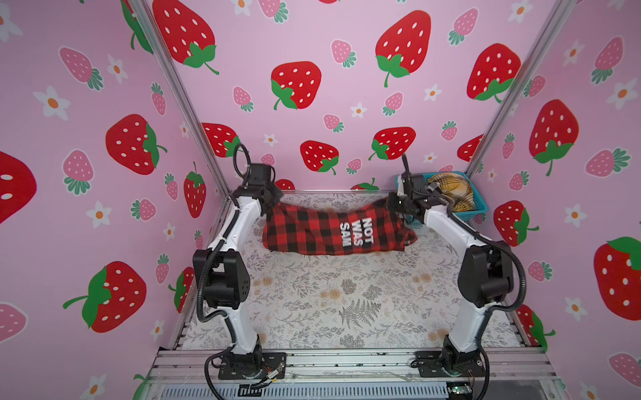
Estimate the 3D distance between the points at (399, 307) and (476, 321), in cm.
32.3
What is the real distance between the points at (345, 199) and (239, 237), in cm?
73.0
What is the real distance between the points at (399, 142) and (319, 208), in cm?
46.8
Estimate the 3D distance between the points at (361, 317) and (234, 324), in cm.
44.6
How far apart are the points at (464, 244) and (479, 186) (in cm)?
71.2
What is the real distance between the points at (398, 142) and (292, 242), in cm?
62.6
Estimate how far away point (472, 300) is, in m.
0.526
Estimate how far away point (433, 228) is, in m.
0.658
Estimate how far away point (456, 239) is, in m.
0.572
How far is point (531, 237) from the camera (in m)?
0.840
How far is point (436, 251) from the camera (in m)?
1.023
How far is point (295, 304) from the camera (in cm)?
88.2
